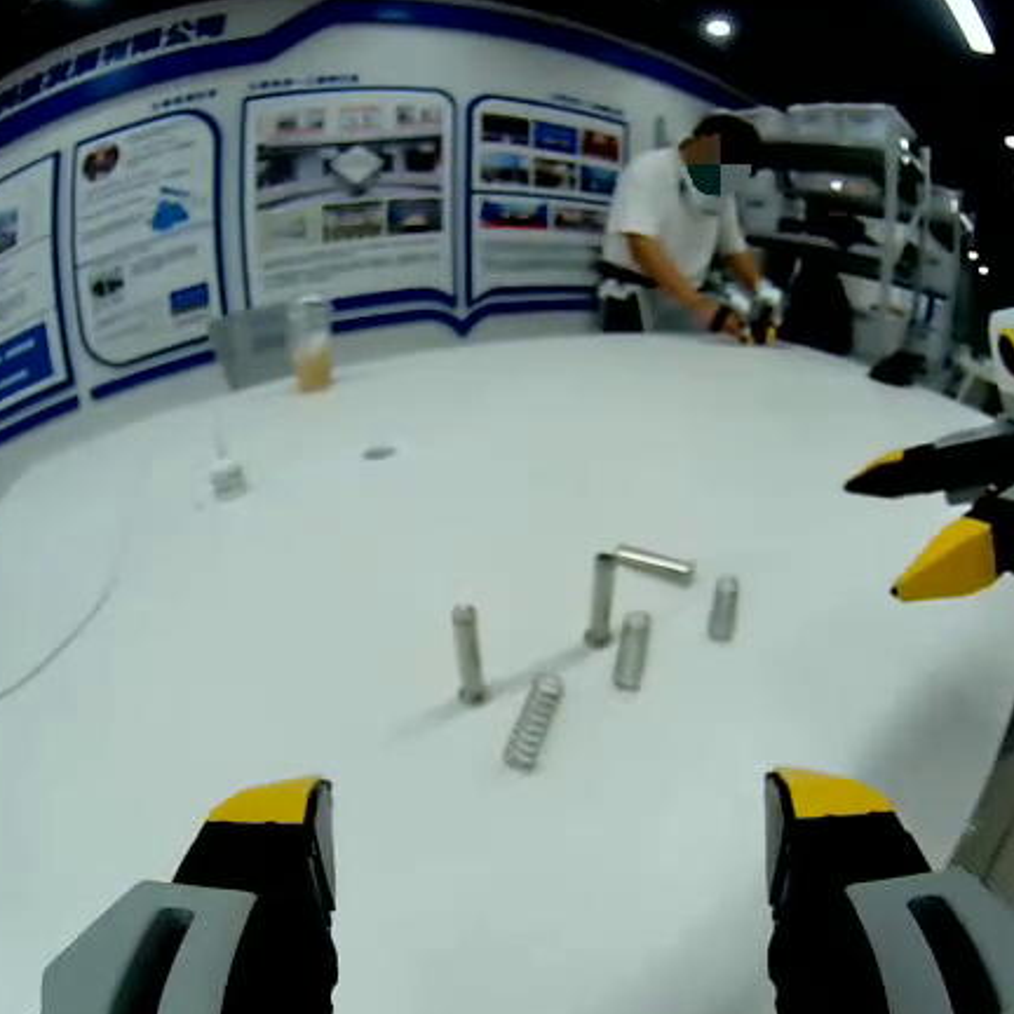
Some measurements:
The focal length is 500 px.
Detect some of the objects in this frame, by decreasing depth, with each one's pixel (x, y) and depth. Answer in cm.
- wall poster: [543, 177]; 200.2 cm
- wall poster: [348, 191]; 159.9 cm
- clear plastic bottle: [311, 348]; 75.7 cm
- metal pin: [681, 571]; 33.4 cm
- metal pin: [726, 597]; 30.8 cm
- metal pin: [599, 630]; 28.1 cm
- metal pin: [632, 656]; 26.6 cm
- metal spring: [543, 700]; 24.5 cm
- metal pin: [472, 688]; 24.2 cm

